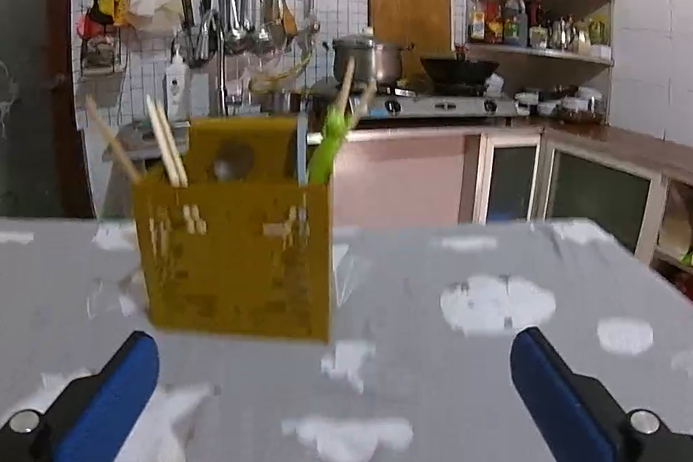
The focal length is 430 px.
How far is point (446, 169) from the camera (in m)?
1.49
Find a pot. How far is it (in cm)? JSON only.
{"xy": [375, 61], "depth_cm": 138.6}
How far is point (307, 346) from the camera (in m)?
0.32
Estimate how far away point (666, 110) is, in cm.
145.4
